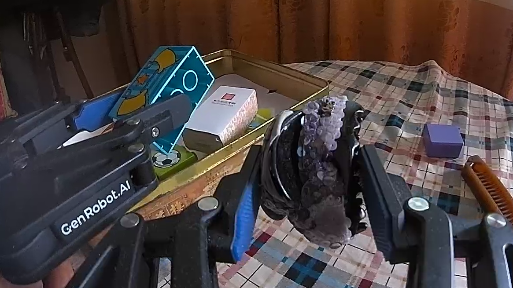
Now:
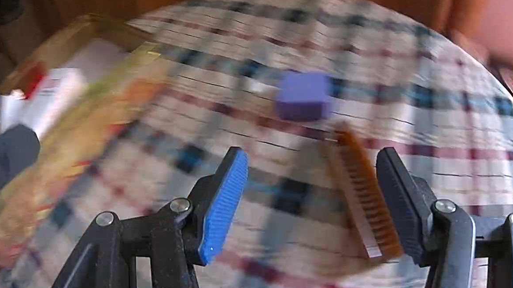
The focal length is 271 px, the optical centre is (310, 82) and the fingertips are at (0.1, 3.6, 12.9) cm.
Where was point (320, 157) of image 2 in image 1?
[461, 180]
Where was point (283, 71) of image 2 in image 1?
[419, 125]
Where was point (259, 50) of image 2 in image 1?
[395, 109]
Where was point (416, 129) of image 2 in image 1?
out of view
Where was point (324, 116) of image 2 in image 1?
[459, 155]
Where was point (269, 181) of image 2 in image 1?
[432, 194]
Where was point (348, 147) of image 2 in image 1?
[482, 171]
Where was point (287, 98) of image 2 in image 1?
[435, 140]
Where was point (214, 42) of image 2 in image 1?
[355, 99]
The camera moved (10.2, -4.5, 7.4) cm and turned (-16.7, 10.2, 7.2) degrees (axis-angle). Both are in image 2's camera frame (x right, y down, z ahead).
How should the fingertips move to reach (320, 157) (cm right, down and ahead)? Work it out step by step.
In image 1: (461, 180)
Lens distortion: too large to triangulate
Depth ~ 18.5 cm
Right of the camera ~ 0.7 cm
Down from the camera ~ 5.3 cm
Offset = (right, down, depth) - fingertips = (0.7, 5.3, 18.5) - (0.1, 3.6, 12.9) = (0.6, 1.7, 5.6) cm
If I closed now, would that point be between the fingertips? no
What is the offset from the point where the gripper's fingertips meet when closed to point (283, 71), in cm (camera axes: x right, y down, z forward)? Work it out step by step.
In image 1: (419, 125)
Lens distortion: too large to triangulate
Depth ~ 25.4 cm
Right of the camera = (x - centre x) * depth / focal length = (283 - 310) * 25.4 / 271 = -2.5 cm
Down from the camera = (y - centre y) * depth / focal length = (71 - 82) * 25.4 / 271 = -1.0 cm
Offset = (right, down, depth) - fingertips = (-2.5, -1.0, 25.4) - (0.1, 3.6, 12.9) = (-2.6, -4.6, 12.5) cm
If I closed now, would that point be between the fingertips? no
